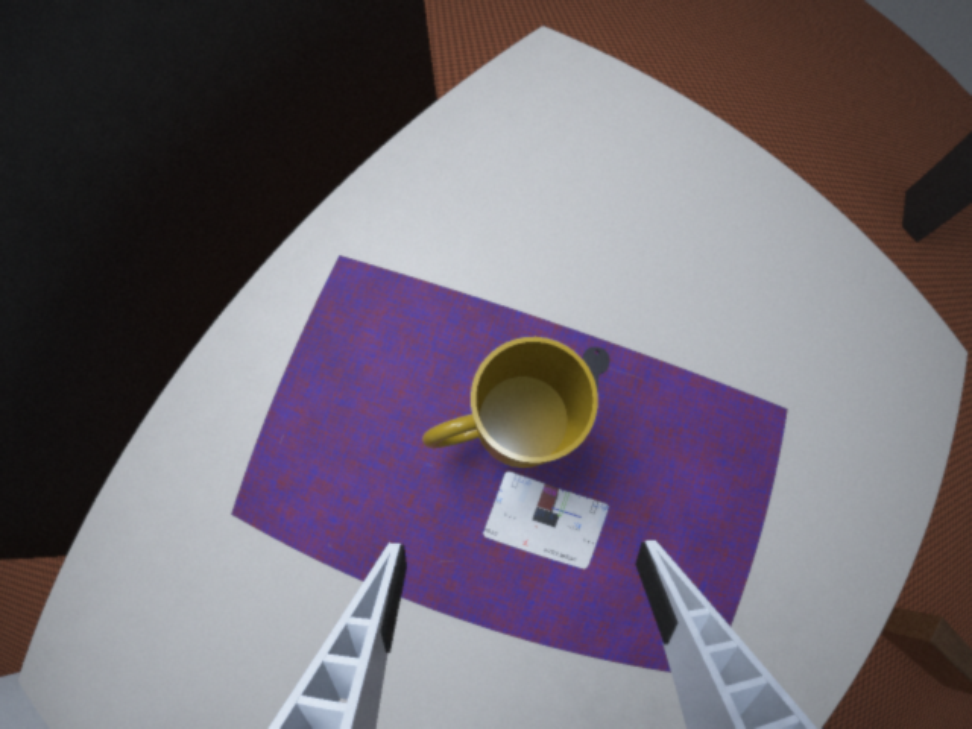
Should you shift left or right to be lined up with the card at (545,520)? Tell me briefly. Should be right.
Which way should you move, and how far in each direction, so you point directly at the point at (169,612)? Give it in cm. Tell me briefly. Go 30.9 cm left and 24.8 cm down.
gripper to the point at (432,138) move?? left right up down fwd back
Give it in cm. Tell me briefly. It needs 6.7 cm left, 15.5 cm up and 40.5 cm forward.
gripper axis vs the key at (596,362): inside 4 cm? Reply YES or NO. NO
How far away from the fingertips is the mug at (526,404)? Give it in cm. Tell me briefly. That's about 25.2 cm.
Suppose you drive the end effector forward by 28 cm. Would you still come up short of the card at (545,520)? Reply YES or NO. NO
